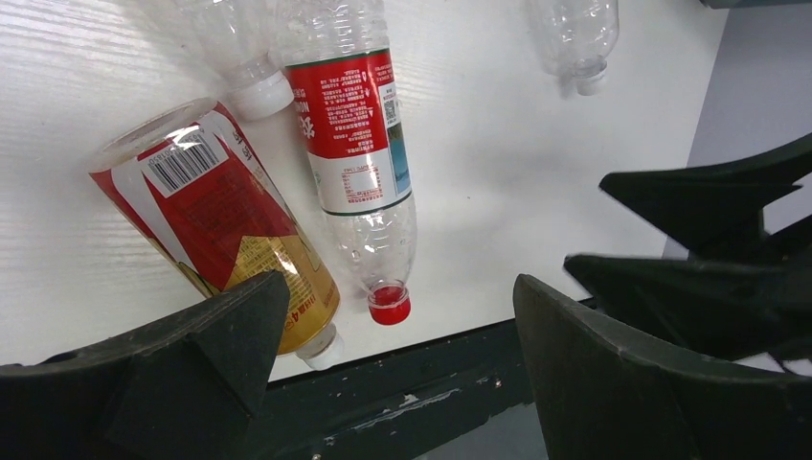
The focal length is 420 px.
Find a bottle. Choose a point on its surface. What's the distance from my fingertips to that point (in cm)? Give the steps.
Where the fingertips would meet: at (398, 281), depth: about 14.9 cm
Bottle: at (330, 31), depth: about 22.3 cm
Forward = object depth - fingertip depth = 22.3 - 14.9 = 7.4 cm
Right of the fingertips: about -3.9 cm
Down from the fingertips: about -12.6 cm
Distance = sqrt(forward^2 + right^2 + down^2) = sqrt(7.4^2 + (-3.9)^2 + (-12.6)^2) = 15.1 cm
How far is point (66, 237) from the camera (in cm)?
21.6
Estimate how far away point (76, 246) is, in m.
0.220
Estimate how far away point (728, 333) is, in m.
0.198
